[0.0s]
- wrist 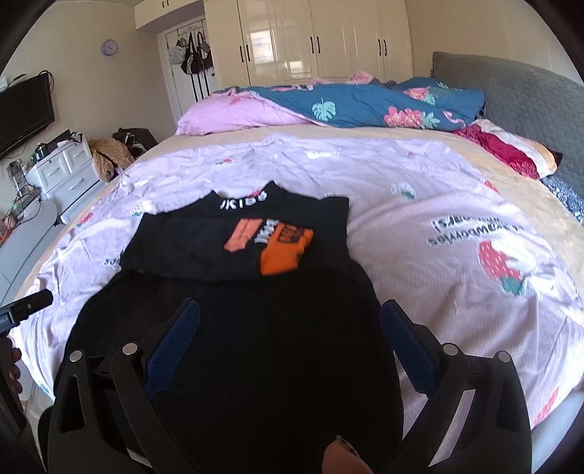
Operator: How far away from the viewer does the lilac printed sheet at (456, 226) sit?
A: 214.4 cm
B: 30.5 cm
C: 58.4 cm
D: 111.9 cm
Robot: B
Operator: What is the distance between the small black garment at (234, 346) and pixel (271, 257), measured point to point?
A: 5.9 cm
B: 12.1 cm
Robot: B
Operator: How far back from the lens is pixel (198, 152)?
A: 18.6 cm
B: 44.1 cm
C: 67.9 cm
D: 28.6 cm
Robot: C
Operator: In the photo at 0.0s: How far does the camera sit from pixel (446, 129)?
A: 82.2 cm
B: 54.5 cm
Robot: A
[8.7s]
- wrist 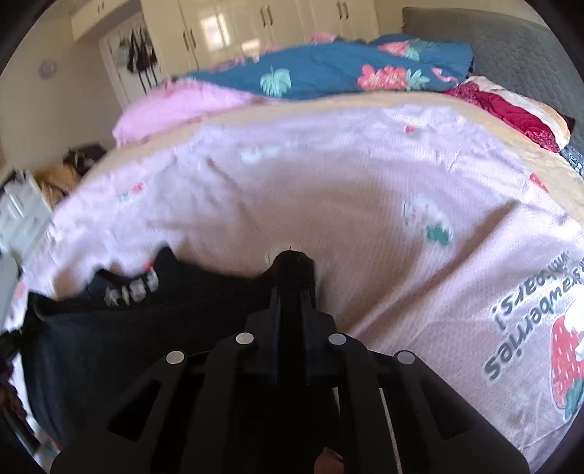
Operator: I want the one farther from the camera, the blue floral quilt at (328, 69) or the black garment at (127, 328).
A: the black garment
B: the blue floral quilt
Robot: B
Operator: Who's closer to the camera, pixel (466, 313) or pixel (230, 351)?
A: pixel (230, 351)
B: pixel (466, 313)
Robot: A
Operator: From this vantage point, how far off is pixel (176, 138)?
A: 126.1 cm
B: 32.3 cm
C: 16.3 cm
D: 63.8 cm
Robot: D
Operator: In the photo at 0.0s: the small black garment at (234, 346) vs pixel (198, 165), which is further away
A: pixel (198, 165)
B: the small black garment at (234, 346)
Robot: A
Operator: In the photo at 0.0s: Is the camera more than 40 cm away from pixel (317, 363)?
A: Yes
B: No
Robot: B
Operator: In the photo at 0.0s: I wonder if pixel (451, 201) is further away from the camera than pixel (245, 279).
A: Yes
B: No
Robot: A
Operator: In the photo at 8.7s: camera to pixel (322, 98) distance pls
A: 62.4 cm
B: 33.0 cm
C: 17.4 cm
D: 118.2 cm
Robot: A
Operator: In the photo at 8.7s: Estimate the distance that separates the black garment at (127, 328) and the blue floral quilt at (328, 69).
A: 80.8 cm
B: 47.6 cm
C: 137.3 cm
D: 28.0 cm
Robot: A
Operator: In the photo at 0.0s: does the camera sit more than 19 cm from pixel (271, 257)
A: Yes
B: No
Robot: A
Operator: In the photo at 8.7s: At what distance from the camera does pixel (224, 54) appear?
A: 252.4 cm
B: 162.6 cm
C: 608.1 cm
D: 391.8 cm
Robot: B
